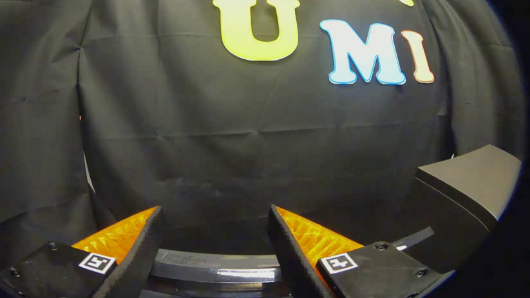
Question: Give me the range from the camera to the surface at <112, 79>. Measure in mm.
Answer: 500

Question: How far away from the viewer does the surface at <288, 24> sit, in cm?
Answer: 65.4

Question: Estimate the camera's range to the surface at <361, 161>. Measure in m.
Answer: 0.809

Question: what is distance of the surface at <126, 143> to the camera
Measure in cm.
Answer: 57.0

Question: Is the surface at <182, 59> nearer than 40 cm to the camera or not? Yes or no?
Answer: no

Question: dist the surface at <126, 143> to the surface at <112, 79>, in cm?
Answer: 24.3

